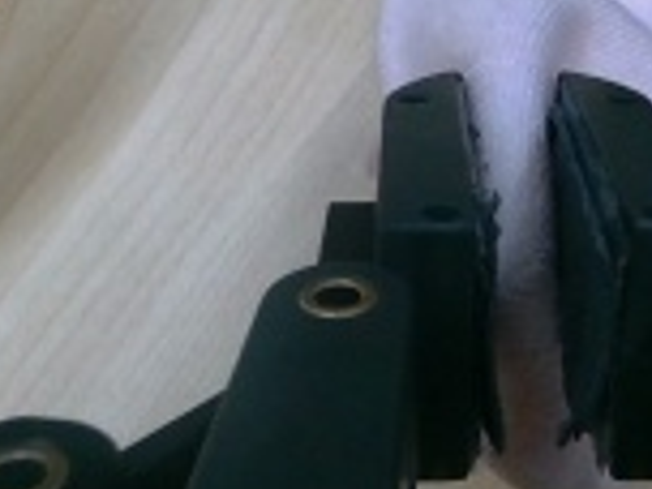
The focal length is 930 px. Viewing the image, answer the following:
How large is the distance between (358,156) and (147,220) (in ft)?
0.12

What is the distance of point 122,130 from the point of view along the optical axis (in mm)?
171

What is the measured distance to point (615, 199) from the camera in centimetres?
8.1

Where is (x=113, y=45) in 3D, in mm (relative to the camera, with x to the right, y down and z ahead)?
(-39, -38, 179)

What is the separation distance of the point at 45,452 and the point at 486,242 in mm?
41

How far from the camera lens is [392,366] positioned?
0.07 metres

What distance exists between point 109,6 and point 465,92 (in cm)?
10.1

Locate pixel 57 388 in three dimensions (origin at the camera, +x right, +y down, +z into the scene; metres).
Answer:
(-0.041, 0.022, 0.152)

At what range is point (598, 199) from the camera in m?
0.09

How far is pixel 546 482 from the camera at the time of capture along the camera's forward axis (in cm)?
10.7

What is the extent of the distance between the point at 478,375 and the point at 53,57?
0.12 m

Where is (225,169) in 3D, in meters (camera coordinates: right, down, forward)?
(-0.017, -0.013, 0.165)

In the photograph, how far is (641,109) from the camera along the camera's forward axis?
0.10m

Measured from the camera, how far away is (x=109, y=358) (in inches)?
6.04

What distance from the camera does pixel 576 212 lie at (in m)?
0.09

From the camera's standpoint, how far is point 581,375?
0.09 metres

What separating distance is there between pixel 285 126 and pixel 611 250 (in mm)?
94

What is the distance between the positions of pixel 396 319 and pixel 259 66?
0.11m
